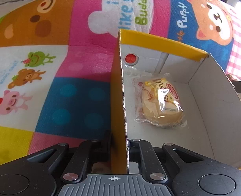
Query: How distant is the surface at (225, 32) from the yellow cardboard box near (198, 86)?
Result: 216 mm
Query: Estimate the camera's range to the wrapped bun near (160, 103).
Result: 170 mm
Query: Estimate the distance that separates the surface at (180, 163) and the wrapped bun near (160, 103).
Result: 106 mm
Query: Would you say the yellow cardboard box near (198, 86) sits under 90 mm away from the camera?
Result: nope
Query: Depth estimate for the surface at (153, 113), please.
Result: 172 mm
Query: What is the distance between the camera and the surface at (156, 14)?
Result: 266 mm
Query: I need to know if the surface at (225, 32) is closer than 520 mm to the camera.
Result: yep
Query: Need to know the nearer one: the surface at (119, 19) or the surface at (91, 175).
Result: the surface at (91, 175)
